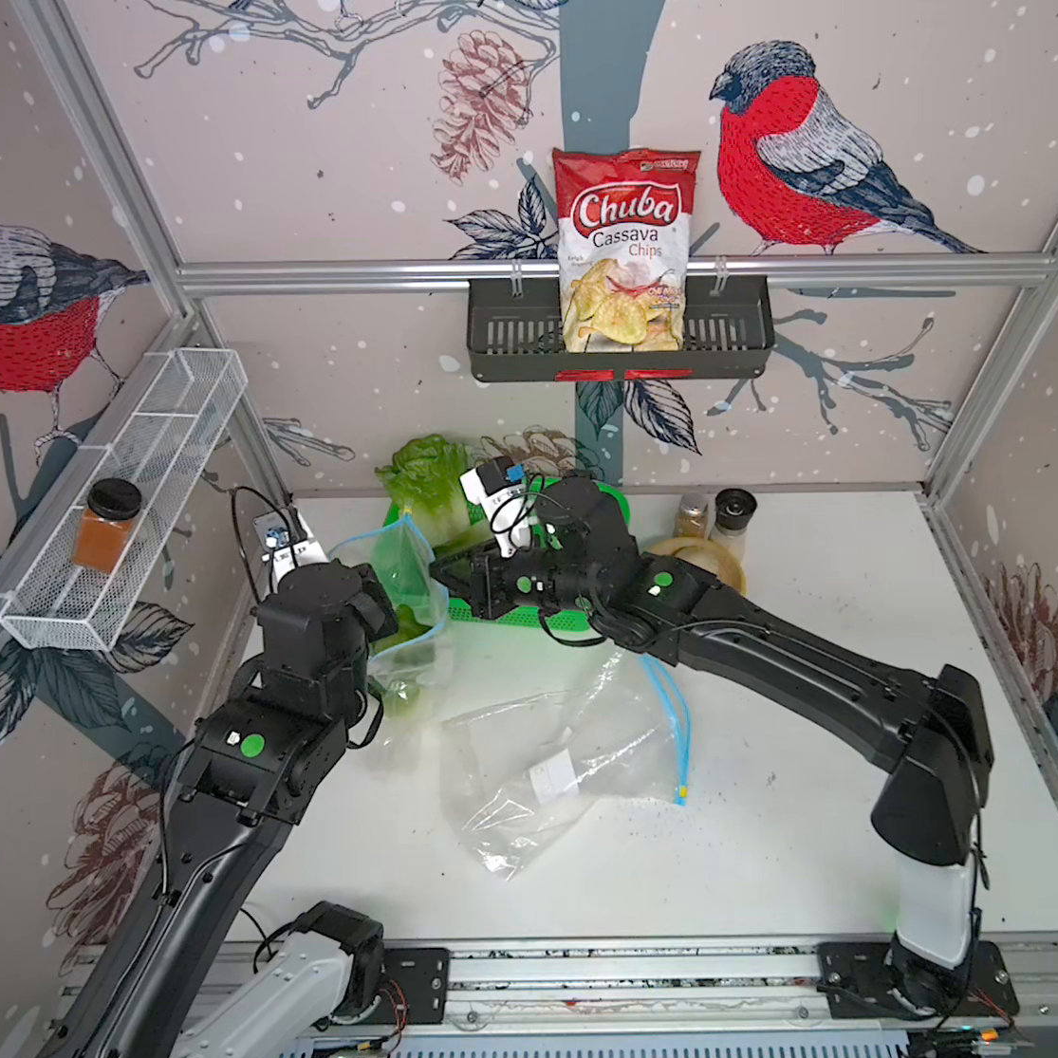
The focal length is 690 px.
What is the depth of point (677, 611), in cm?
55.7
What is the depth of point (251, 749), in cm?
45.6
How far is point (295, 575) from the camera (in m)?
0.500
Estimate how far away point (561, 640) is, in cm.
66.2
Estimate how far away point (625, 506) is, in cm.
108.5
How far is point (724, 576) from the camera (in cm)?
107.5
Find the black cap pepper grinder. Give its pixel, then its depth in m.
(736, 506), 1.054 m
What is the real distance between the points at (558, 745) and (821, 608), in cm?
47.0
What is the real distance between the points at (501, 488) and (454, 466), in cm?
45.1
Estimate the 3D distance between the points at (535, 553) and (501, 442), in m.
0.606
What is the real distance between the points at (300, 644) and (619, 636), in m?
0.243
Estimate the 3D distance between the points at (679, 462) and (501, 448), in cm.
32.4
